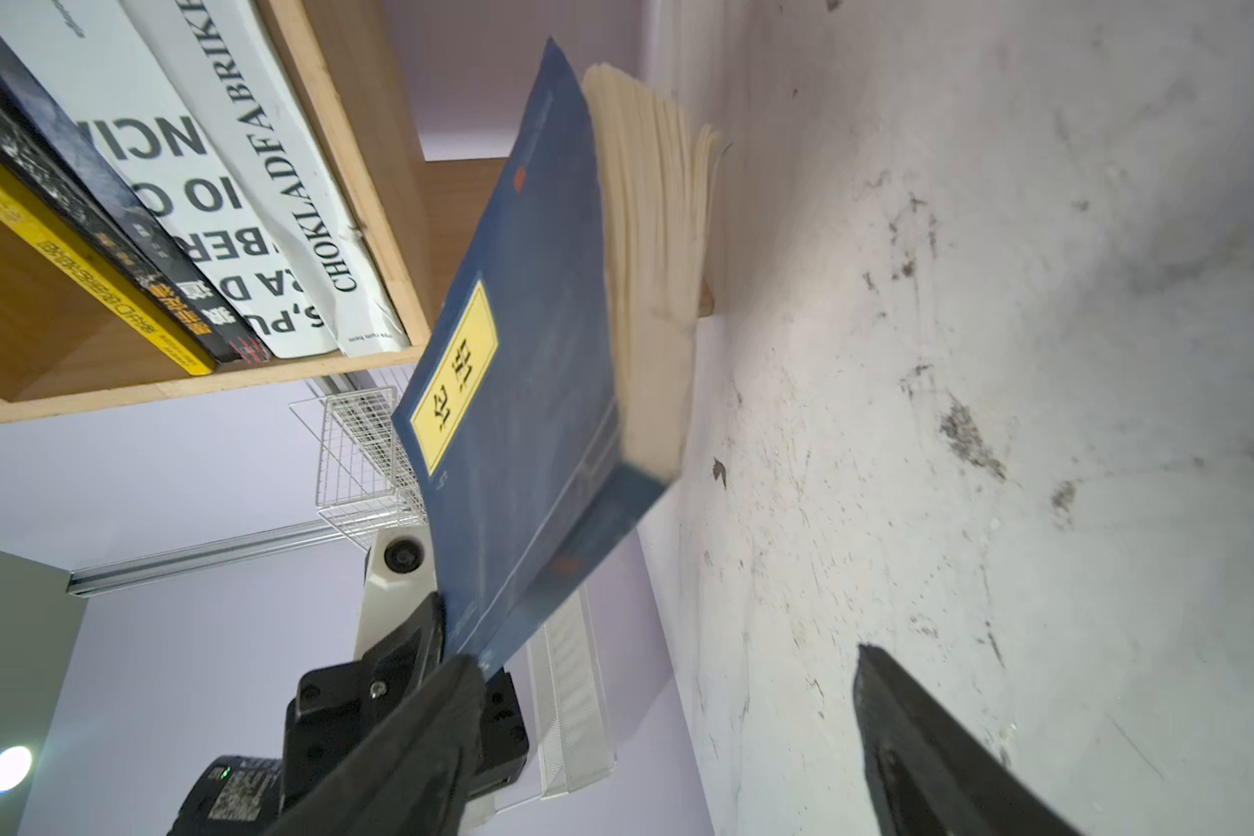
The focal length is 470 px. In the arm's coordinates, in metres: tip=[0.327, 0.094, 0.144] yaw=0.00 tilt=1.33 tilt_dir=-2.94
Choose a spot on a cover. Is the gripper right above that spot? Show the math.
Cover: pixel (490, 433)
Going straight down, the gripper lands at: (1133, 536)
Error right in the picture ≈ -0.099 m
Error up in the picture ≈ -0.015 m (measured parallel to the ground, though from here the point appears above the landing spot)
Picture right, in the arm's axes = (cos(yaw), sin(yaw)) = (cos(0.00), sin(0.00)) = (1.000, 0.000)
Picture up, in the arm's axes = (-sin(yaw), cos(yaw)) = (0.000, 1.000)
Move = error right · picture right + error up · picture up = -0.099 · (1.000, 0.000) + (-0.015) · (0.000, 1.000) = (-0.099, -0.015) m
Target = tip + move = (0.327, 0.094) + (-0.099, -0.015) = (0.228, 0.079) m
Distance to move = √((-0.099)² + (-0.015)²) = 0.100 m
Lined up (within 0.02 m)? 0.100 ≥ 0.02, so no
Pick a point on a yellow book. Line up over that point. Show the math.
Yellow book: pixel (122, 303)
Going straight down, the gripper lands at: (1133, 536)
Error right in the picture ≈ -0.222 m
Error up in the picture ≈ -0.004 m
Picture right, in the arm's axes = (cos(yaw), sin(yaw)) = (cos(0.00), sin(0.00)) = (1.000, 0.000)
Picture up, in the arm's axes = (-sin(yaw), cos(yaw)) = (0.000, 1.000)
Move = error right · picture right + error up · picture up = -0.222 · (1.000, 0.000) + (-0.004) · (0.000, 1.000) = (-0.222, -0.004) m
Target = tip + move = (0.327, 0.094) + (-0.222, -0.004) = (0.105, 0.090) m
Distance to move = √((-0.222)² + (-0.004)²) = 0.222 m
Already lined up (within 0.02 m)? 0.222 ≥ 0.02, so no
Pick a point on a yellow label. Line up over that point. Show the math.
Yellow label: pixel (471, 346)
Going straight down, the gripper lands at: (1133, 536)
Error right in the picture ≈ -0.128 m
Error up in the picture ≈ 0.003 m
Picture right, in the arm's axes = (cos(yaw), sin(yaw)) = (cos(0.00), sin(0.00)) = (1.000, 0.000)
Picture up, in the arm's axes = (-sin(yaw), cos(yaw)) = (0.000, 1.000)
Move = error right · picture right + error up · picture up = -0.128 · (1.000, 0.000) + 0.003 · (0.000, 1.000) = (-0.128, 0.003) m
Target = tip + move = (0.327, 0.094) + (-0.128, 0.003) = (0.199, 0.097) m
Distance to move = √((-0.128)² + 0.003²) = 0.128 m
Already lined up (within 0.02 m)? 0.128 ≥ 0.02, so no
